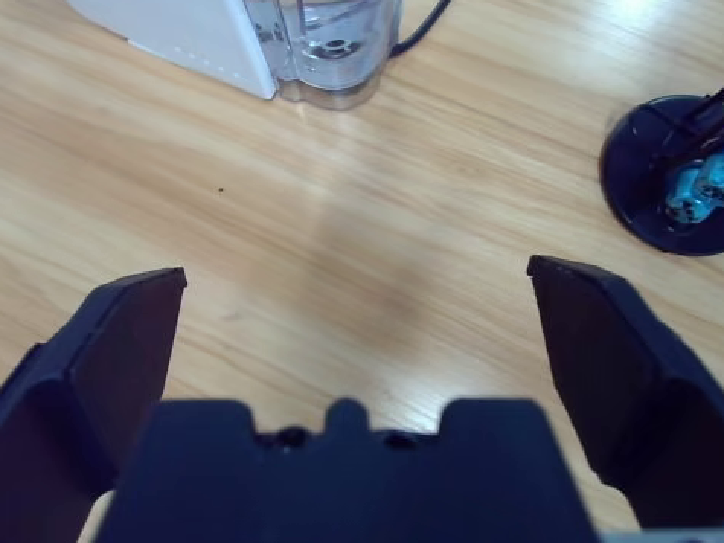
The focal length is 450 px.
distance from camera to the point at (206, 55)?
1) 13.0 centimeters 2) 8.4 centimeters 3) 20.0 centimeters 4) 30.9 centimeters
4)
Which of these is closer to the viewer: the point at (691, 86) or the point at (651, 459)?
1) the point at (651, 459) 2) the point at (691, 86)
1)
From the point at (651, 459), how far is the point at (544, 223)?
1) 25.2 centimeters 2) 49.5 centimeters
1)
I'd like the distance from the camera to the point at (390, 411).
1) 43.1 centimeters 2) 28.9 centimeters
2)
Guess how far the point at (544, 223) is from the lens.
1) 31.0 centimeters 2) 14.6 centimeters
1)
